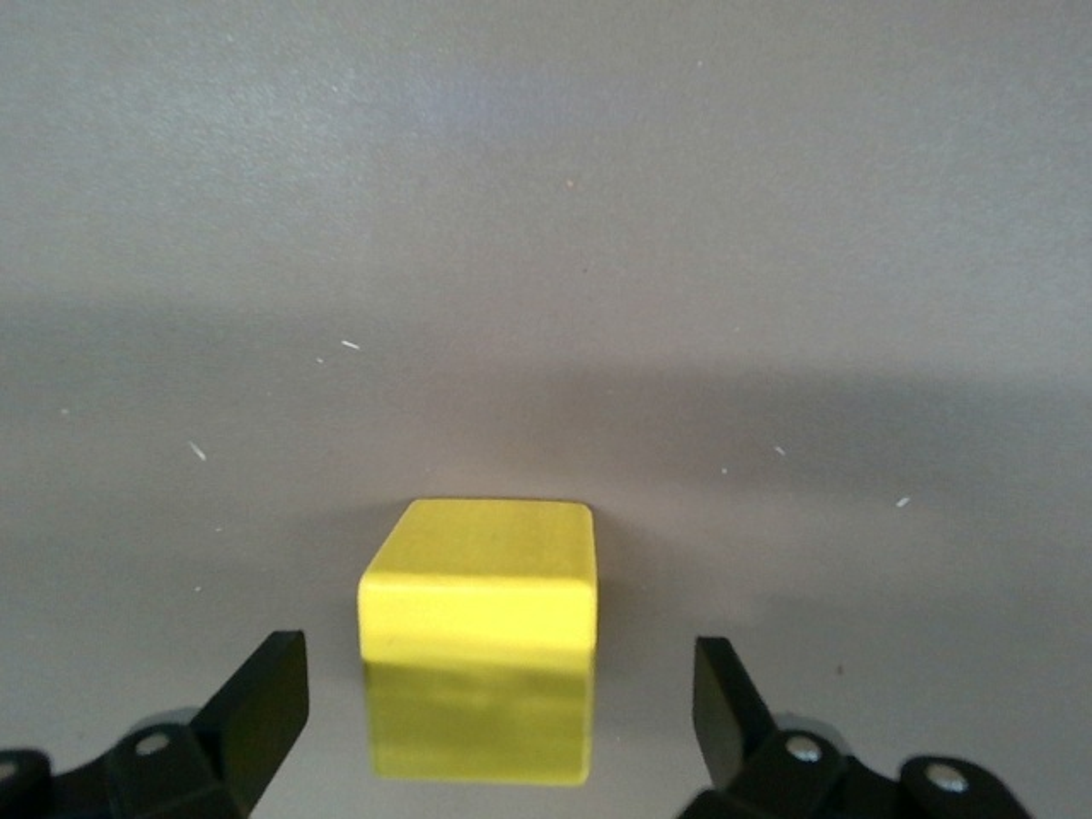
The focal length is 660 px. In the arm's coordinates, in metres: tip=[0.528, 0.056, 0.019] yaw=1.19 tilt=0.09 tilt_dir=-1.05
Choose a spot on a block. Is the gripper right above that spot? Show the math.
Block: pixel (480, 640)
Spot straight below the gripper: (506, 652)
Gap right in the image ≈ -0.002 m
Gap up in the image ≈ 0.016 m
Image right, in the arm's axes = (cos(yaw), sin(yaw)) = (cos(1.19), sin(1.19)) = (0.372, 0.928)
Image up, in the arm's axes = (-sin(yaw), cos(yaw)) = (-0.928, 0.372)
Move = gap right × image right + gap up × image up = -0.002 × (0.372, 0.928) + 0.016 × (-0.928, 0.372) = (-0.016, 0.004) m
New position = tip + move = (0.528, 0.056) + (-0.016, 0.004) = (0.512, 0.060) m
Length of the move = √((-0.016)² + 0.004²) = 0.016 m
Lined up (within 0.02 m)? 0.016 < 0.02, so yes
